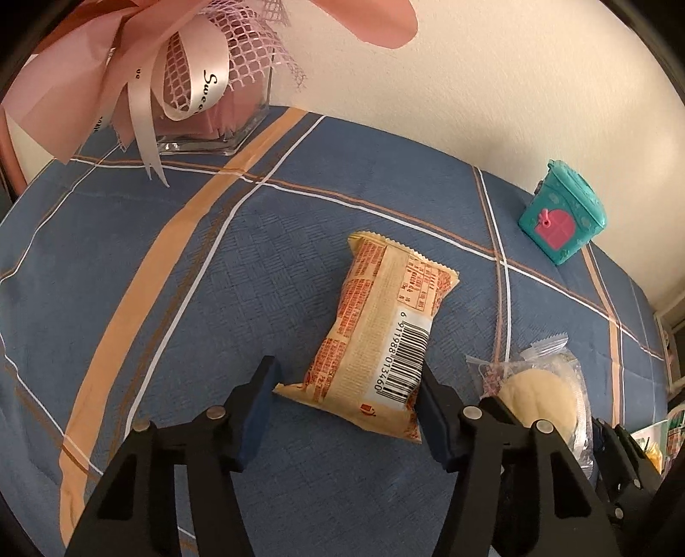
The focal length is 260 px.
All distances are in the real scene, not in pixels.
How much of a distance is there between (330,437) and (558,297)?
22.7 cm

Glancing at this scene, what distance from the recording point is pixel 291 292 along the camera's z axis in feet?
0.459

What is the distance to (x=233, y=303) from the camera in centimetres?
13.1

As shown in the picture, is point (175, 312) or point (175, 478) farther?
point (175, 312)

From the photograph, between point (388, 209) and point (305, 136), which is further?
point (305, 136)

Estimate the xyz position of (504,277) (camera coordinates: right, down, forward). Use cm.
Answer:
(12.5, -1.3, 17.4)

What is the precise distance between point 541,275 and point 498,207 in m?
0.085

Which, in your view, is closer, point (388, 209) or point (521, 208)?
point (388, 209)

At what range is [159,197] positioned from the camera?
0.158 metres

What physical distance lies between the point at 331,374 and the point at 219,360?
6.0 centimetres

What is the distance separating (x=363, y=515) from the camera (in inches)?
3.58

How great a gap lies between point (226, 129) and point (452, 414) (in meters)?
0.264

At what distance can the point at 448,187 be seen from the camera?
22.2 centimetres

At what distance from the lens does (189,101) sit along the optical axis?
3.39 inches

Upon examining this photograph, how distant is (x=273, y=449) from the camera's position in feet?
0.331

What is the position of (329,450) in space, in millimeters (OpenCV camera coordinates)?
(-5, 71, 105)

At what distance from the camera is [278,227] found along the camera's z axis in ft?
0.523

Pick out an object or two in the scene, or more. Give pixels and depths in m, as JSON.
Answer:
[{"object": "blue plaid tablecloth", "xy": [214, 300], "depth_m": 0.130}, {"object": "orange snack packet", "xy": [381, 330], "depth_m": 0.100}]
